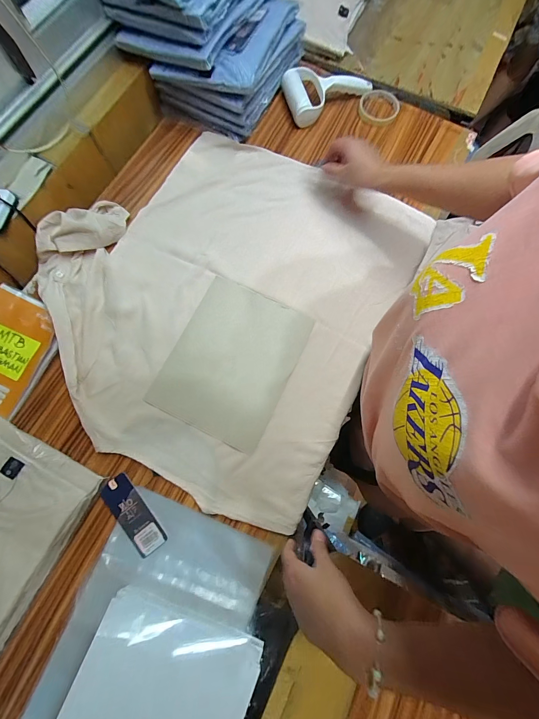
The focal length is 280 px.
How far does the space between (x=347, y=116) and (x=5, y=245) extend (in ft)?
2.357

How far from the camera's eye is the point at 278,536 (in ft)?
1.398

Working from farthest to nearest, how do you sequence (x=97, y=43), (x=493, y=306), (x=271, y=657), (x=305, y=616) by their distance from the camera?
(x=97, y=43) > (x=271, y=657) > (x=305, y=616) > (x=493, y=306)

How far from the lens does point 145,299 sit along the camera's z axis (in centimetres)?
50.3

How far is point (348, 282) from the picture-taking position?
53.1 centimetres

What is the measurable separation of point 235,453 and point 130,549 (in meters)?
0.198

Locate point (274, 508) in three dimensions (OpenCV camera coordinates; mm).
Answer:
(7, 227, 431)

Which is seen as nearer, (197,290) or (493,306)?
(493,306)

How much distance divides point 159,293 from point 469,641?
57.8 centimetres

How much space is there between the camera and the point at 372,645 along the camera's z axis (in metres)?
0.238

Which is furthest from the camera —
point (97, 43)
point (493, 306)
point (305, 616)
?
point (97, 43)

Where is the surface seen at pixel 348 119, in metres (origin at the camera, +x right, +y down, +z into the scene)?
(0.175, -0.530, 0.625)

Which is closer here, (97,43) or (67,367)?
(67,367)

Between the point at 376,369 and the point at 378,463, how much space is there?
110 millimetres

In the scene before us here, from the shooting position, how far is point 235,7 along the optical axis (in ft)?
1.626

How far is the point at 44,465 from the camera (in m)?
0.417

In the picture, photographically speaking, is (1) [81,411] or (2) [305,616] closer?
(2) [305,616]

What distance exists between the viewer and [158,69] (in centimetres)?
53.1

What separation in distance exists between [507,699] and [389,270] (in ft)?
1.755

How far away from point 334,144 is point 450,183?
226 mm

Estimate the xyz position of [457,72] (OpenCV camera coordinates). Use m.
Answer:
(0.433, -0.661, 0.653)

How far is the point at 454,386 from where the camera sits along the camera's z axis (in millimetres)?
196

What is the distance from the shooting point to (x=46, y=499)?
38.5 cm
